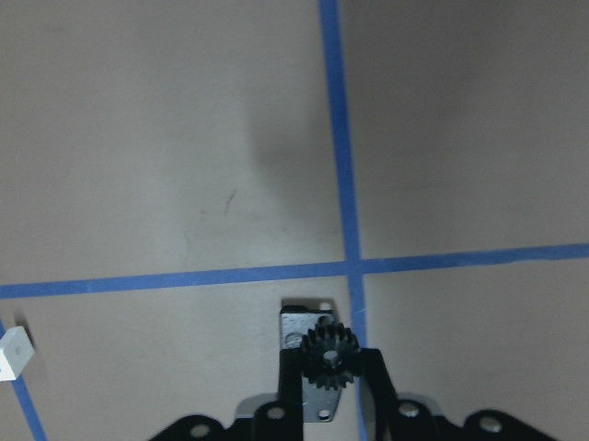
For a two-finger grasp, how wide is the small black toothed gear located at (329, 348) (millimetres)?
approx. 19mm
